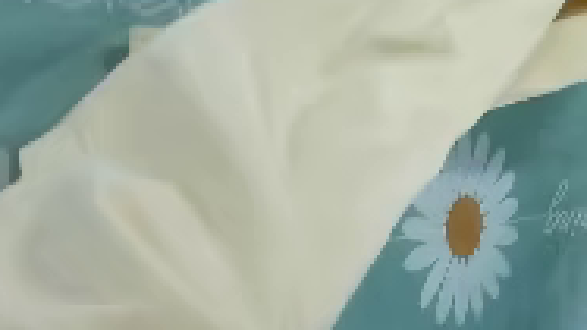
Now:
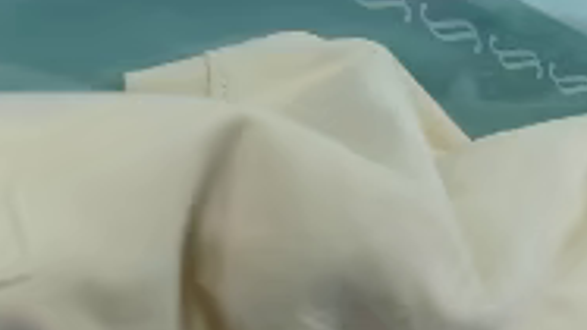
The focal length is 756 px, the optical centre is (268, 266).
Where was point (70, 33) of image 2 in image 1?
out of view
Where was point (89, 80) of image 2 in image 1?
out of view
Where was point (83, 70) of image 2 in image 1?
out of view
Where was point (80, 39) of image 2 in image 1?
out of view
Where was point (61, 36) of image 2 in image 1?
out of view
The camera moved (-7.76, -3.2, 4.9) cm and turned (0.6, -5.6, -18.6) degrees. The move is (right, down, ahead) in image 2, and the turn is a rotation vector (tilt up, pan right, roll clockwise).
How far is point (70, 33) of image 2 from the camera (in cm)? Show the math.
Same point in image 1: out of view, so can't triangulate
Estimated depth ≈ 20.0 cm
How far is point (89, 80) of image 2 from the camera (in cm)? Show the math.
Same point in image 1: out of view, so can't triangulate
Estimated depth ≈ 20.6 cm
